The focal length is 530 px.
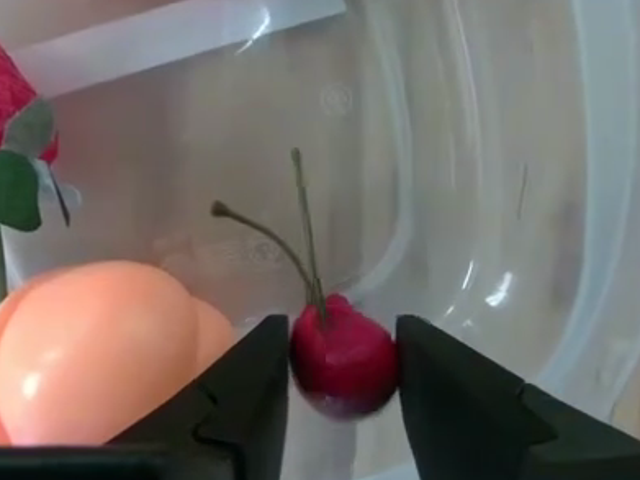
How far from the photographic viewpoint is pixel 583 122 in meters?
0.139

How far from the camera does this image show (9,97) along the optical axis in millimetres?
98

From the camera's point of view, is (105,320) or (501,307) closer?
(105,320)

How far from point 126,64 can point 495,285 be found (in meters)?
0.108

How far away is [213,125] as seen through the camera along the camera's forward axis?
0.127 meters

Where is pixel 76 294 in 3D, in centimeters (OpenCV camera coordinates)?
(-4.6, 1.0, 9.8)

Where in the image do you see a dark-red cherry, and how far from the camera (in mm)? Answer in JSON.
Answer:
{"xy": [346, 380], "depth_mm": 95}

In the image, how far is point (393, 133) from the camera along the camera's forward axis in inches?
5.22

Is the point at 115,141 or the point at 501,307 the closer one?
the point at 115,141

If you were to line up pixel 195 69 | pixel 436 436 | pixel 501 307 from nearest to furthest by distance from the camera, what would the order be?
1. pixel 436 436
2. pixel 195 69
3. pixel 501 307

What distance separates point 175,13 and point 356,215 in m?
0.064

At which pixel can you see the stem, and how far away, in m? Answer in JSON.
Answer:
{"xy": [310, 240], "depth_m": 0.135}

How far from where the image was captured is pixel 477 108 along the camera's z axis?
5.29 inches

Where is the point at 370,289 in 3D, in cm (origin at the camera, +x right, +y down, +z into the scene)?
(1.3, 1.3, 13.9)

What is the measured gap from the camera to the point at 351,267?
13.7 centimetres

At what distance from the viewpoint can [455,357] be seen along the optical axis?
85mm

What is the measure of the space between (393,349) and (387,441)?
59 mm

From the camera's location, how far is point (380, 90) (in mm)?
130
